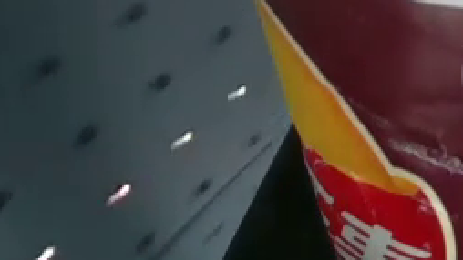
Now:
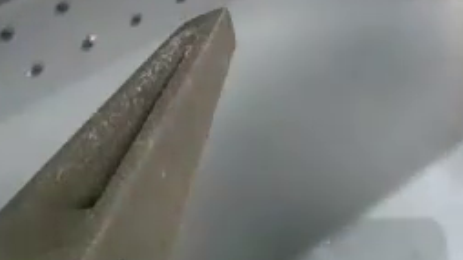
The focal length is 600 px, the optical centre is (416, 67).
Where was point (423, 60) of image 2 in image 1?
out of view
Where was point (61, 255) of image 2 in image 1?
on the gripper
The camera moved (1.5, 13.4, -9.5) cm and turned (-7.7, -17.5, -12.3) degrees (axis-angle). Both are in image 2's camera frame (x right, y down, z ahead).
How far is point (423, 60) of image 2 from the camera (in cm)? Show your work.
Match in image 1: out of view, so can't triangulate
Depth: about 28.5 cm
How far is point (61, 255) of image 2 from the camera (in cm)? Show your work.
Match in image 1: it moves with the camera, so can't triangulate
Depth: about 7.2 cm
